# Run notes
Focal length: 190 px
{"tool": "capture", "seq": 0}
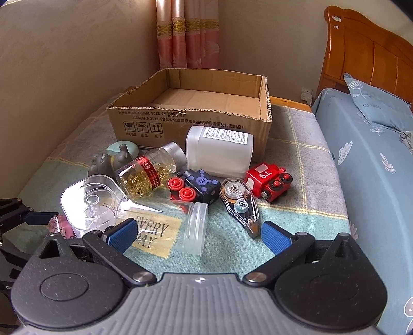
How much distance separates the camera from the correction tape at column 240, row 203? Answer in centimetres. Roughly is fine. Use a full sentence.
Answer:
From the viewpoint of this photo, the correction tape at column 240, row 203 is 23 centimeters away.
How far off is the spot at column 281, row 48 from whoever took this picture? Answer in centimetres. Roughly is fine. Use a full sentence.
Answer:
The spot at column 281, row 48 is at a depth of 102 centimeters.
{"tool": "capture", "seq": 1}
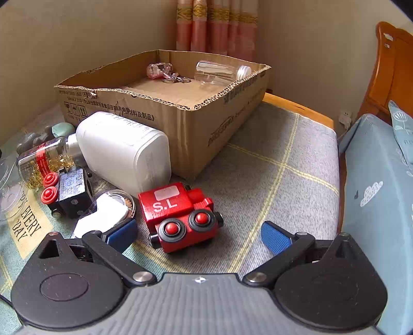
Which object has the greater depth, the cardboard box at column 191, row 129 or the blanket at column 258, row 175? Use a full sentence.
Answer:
Between the cardboard box at column 191, row 129 and the blanket at column 258, row 175, the one lying at greater depth is the blanket.
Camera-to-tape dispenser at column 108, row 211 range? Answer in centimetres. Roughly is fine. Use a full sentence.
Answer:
In camera coordinates, the tape dispenser at column 108, row 211 has a depth of 14 centimeters.
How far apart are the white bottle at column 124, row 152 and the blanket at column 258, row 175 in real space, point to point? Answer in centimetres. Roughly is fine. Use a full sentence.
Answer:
In the real scene, the white bottle at column 124, row 152 and the blanket at column 258, row 175 are separated by 14 centimeters, point to point.
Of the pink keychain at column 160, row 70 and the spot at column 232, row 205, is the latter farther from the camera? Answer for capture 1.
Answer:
No.
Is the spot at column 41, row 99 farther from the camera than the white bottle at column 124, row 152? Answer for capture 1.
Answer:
Yes.
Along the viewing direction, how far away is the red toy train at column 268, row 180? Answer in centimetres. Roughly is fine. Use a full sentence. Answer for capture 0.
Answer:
The depth at the red toy train at column 268, row 180 is 23 centimeters.
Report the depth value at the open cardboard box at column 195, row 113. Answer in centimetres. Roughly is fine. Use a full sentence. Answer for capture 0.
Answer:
Looking through the camera, the open cardboard box at column 195, row 113 is about 25 centimeters away.
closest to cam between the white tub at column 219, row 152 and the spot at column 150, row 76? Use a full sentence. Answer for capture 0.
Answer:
Between the white tub at column 219, row 152 and the spot at column 150, row 76, the one more in the foreground is the white tub at column 219, row 152.
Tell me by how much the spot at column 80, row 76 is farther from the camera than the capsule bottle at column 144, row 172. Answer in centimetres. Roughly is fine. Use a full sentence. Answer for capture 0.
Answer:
Seen from the camera, the spot at column 80, row 76 lies further off than the capsule bottle at column 144, row 172 by about 14 centimeters.
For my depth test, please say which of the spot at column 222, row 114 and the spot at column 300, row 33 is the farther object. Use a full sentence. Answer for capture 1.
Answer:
Between the spot at column 222, row 114 and the spot at column 300, row 33, the greater distance from the camera belongs to the spot at column 300, row 33.
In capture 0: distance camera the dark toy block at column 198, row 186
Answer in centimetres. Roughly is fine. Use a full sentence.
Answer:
In camera coordinates, the dark toy block at column 198, row 186 has a depth of 23 centimeters.
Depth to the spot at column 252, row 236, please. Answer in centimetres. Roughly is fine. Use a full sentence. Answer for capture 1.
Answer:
The distance from the camera to the spot at column 252, row 236 is 15 centimeters.
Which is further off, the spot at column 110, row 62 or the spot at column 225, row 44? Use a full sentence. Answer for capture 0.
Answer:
Ranking the spot at column 110, row 62 and the spot at column 225, row 44 by depth, the farther comes out as the spot at column 225, row 44.
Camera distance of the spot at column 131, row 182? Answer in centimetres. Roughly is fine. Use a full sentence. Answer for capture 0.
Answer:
The estimated depth of the spot at column 131, row 182 from the camera is 22 centimeters.
